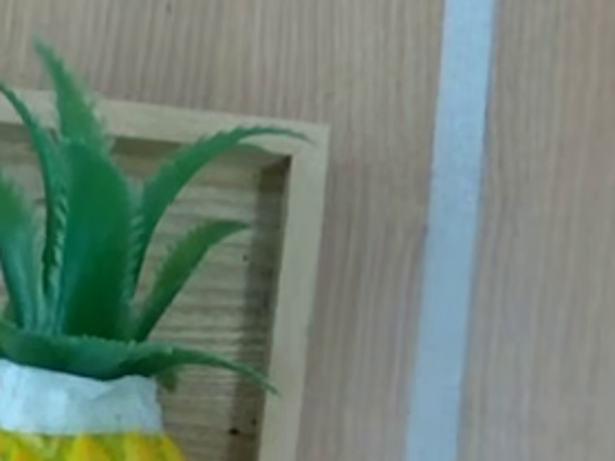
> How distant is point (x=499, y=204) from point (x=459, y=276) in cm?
The distance is about 2 centimeters.
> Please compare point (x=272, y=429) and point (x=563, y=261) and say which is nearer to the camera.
The nearer one is point (x=272, y=429).
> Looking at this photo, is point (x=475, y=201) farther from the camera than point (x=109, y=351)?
yes
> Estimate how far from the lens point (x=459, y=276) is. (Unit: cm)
I'd say 22 centimeters.
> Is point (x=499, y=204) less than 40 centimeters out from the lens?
yes
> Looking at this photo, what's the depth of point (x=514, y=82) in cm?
Depth: 23 centimeters.
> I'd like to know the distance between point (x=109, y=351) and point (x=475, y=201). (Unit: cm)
Just about 11 centimeters.
